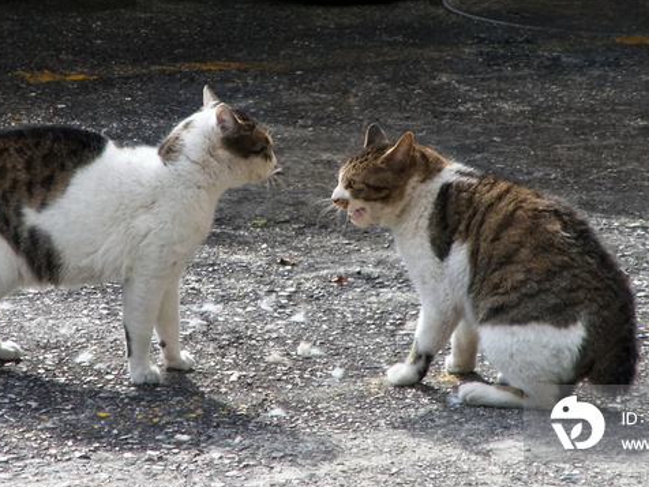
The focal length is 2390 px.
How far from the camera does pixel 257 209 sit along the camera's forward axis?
12036 mm

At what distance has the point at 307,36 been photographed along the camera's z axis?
16613 millimetres

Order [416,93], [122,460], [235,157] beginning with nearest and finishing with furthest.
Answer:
[122,460] < [235,157] < [416,93]

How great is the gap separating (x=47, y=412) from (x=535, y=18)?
9.68 metres

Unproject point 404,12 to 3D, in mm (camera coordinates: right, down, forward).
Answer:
(589, -1700, 17647)

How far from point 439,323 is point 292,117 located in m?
5.49

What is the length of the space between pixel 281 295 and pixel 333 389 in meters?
1.56

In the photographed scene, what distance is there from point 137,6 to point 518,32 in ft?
9.43

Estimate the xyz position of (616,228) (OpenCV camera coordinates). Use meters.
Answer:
(1.42, -0.07, 11.63)

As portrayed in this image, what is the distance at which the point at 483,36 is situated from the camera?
16731 millimetres

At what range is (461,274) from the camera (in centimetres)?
864

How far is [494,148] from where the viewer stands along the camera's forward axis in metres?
13.4

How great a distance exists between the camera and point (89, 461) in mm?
7630

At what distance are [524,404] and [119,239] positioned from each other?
5.21 ft

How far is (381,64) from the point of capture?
1575 centimetres

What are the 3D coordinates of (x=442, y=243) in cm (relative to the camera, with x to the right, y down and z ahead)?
(44, 0, 883)

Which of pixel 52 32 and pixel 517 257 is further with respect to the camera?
pixel 52 32

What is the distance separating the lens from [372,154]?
30.5 ft

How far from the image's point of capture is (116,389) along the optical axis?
8.75 meters

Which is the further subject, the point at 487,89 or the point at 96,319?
the point at 487,89

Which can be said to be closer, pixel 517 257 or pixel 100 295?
pixel 517 257

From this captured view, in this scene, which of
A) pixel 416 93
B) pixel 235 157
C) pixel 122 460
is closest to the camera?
pixel 122 460

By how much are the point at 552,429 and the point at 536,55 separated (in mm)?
8275
